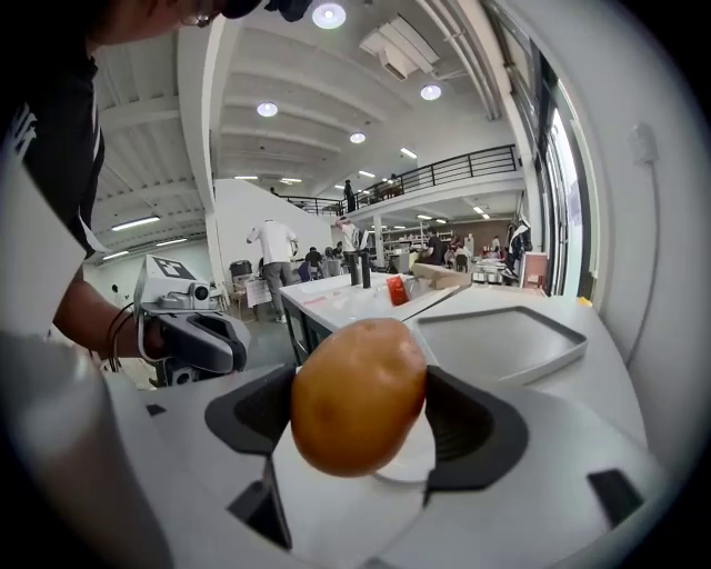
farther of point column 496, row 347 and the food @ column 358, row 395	Point column 496, row 347
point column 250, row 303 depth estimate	2.4 metres
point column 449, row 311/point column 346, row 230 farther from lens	Point column 346, row 230
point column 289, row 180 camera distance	5.9 metres
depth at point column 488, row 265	3.0 metres
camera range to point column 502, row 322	0.4 metres
